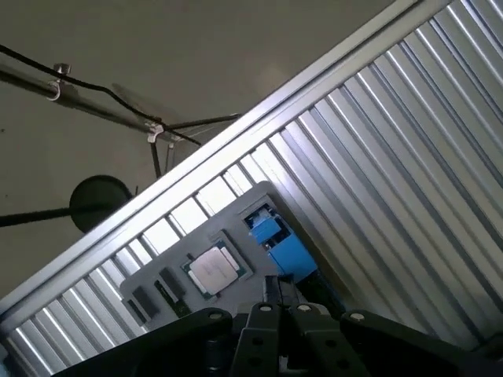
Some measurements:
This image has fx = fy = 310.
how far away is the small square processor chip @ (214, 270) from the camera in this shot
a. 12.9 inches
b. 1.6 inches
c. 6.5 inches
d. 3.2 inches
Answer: a
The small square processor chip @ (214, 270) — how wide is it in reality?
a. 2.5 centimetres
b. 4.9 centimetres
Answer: b
